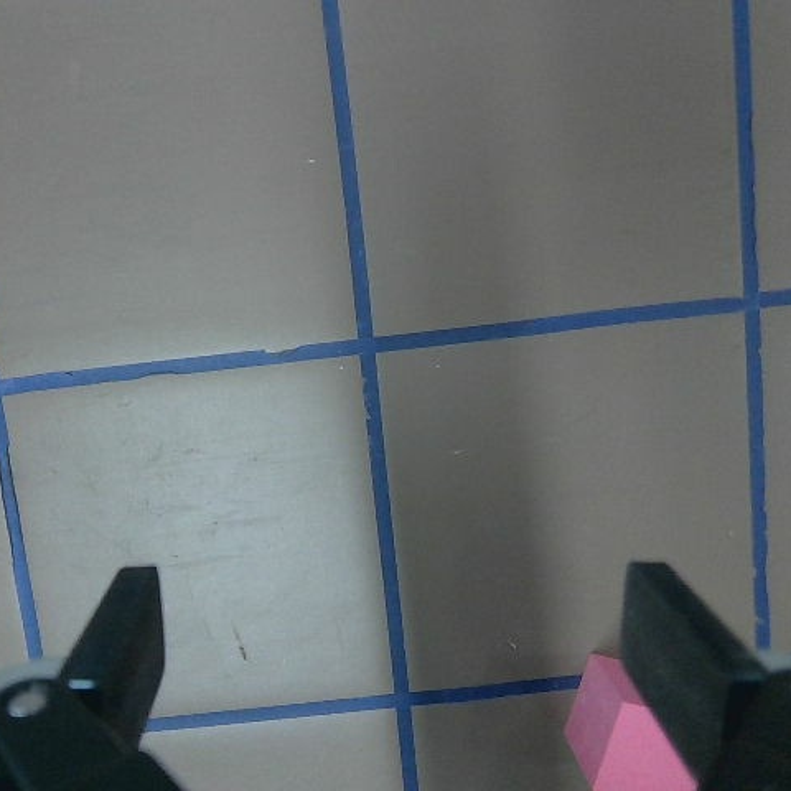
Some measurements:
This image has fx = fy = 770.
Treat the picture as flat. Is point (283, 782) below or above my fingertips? below
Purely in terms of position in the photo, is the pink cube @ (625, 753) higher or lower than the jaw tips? lower
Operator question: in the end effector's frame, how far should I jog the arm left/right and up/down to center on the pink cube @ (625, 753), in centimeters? right: 15.0, down: 22.5
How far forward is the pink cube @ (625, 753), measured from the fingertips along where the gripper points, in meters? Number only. 0.247
